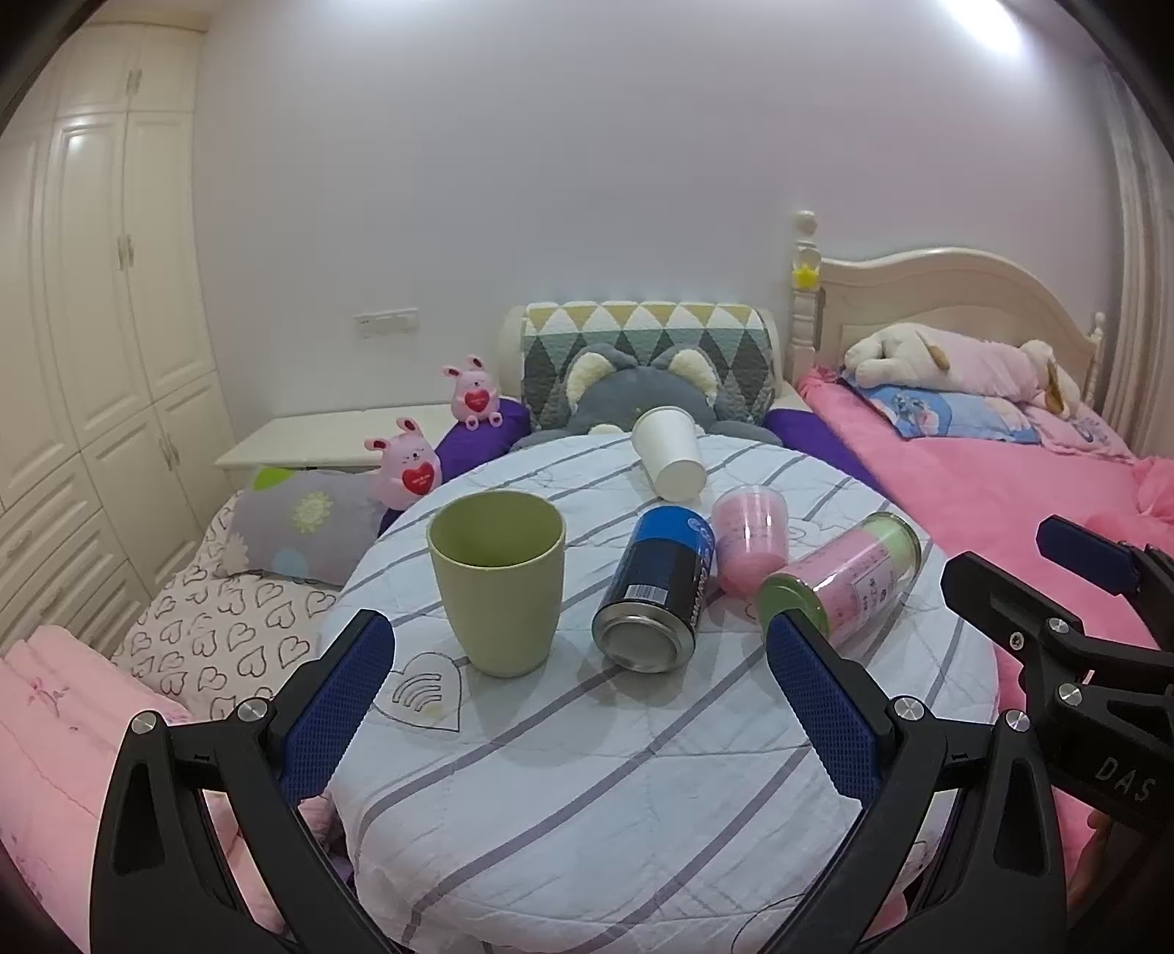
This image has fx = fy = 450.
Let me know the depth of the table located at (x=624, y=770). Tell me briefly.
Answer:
Roughly 20.8 cm from the viewpoint.
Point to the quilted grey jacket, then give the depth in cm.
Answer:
I can't find the quilted grey jacket in this picture.
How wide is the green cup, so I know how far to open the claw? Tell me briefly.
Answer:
Around 6.9 cm across.
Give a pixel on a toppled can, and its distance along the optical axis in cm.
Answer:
(x=656, y=587), 25.5 cm
